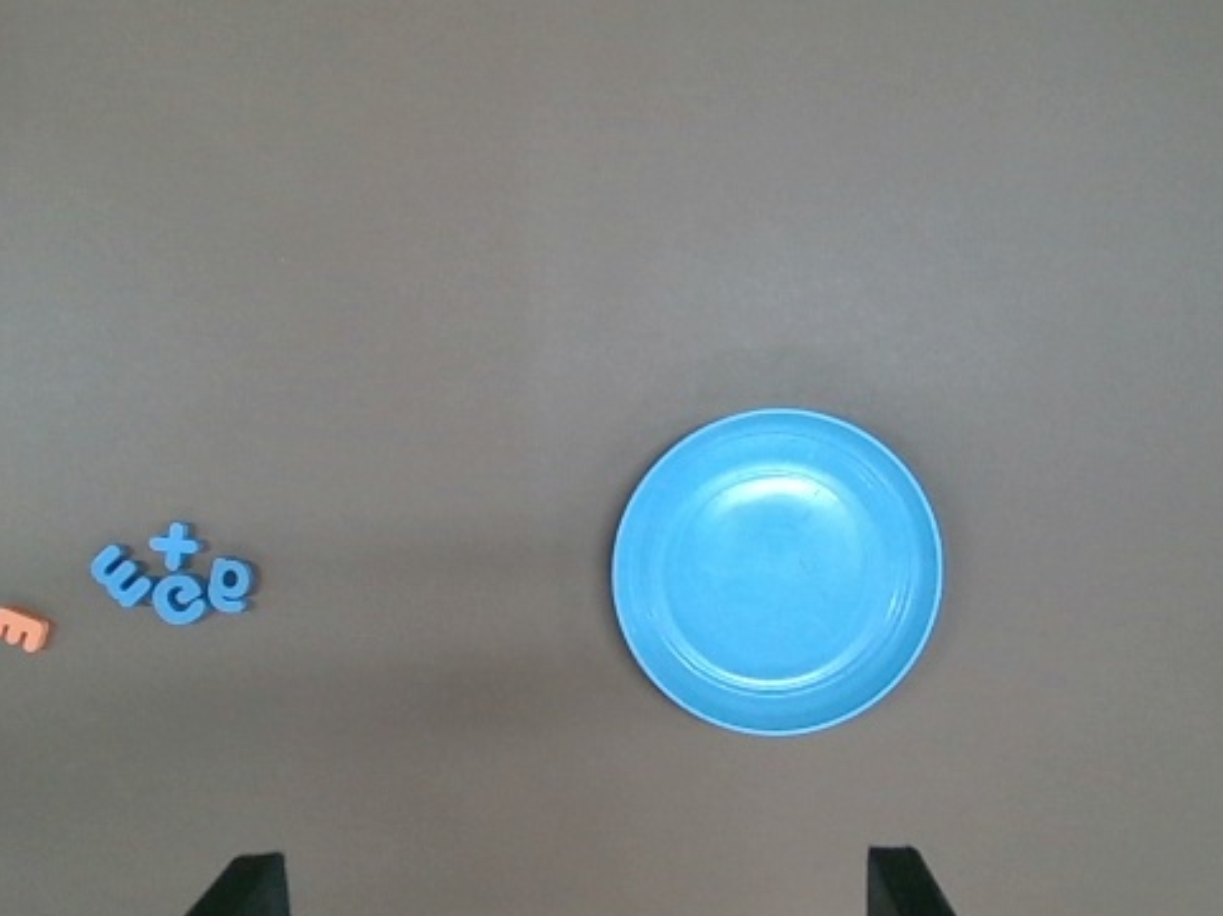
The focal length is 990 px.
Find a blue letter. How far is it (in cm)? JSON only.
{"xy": [115, 569], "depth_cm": 60.4}
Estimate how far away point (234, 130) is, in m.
0.586
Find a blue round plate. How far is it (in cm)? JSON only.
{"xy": [780, 541], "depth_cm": 60.5}
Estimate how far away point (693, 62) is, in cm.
58.1
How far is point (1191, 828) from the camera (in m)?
0.625
